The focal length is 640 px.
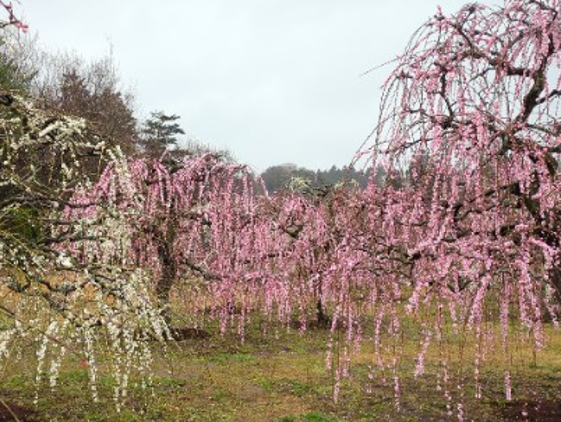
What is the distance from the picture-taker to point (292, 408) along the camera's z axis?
6.91 m

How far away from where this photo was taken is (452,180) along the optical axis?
4360 mm

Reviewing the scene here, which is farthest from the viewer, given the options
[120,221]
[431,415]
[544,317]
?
[544,317]

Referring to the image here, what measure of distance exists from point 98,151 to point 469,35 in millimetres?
3079

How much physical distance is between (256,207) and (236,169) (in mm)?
704

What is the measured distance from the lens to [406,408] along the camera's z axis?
7043 mm

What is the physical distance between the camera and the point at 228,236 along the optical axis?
402 inches

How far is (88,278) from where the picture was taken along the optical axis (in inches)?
160

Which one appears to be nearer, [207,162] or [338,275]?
[338,275]

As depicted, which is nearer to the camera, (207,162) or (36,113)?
(36,113)

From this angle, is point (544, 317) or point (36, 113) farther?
point (544, 317)

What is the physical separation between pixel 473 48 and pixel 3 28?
3.68 m

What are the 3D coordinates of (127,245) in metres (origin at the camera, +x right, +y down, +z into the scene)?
(-1.07, 0.24, 4.38)

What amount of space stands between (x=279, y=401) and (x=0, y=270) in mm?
3817

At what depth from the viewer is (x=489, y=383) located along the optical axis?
8340 millimetres

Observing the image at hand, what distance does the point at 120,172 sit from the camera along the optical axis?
14.3ft

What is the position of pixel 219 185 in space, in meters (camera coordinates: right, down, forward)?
(-1.01, -0.43, 10.44)

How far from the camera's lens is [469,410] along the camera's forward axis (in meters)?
7.07

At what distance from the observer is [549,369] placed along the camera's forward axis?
9422 millimetres

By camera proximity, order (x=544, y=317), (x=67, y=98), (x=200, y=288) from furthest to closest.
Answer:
(x=67, y=98)
(x=544, y=317)
(x=200, y=288)

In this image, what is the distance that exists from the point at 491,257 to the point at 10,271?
3.59 m

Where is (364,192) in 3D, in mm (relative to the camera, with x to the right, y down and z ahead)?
(696, -164, 5475)

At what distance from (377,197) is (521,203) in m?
1.15
